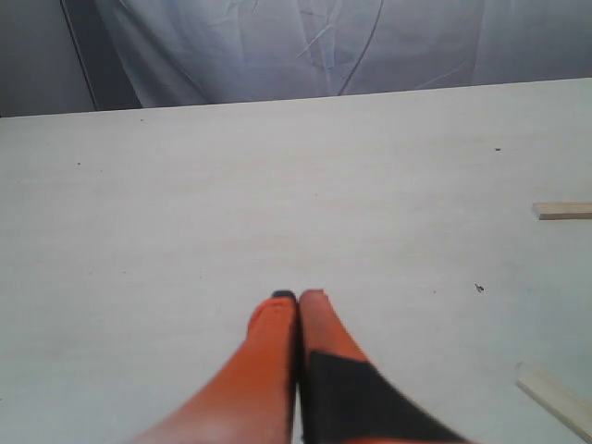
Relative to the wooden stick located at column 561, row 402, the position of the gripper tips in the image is higher.
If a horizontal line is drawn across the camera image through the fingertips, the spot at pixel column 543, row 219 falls above it.
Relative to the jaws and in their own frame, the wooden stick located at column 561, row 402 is 15.6 cm to the right, 13.5 cm down and 11.1 cm forward.
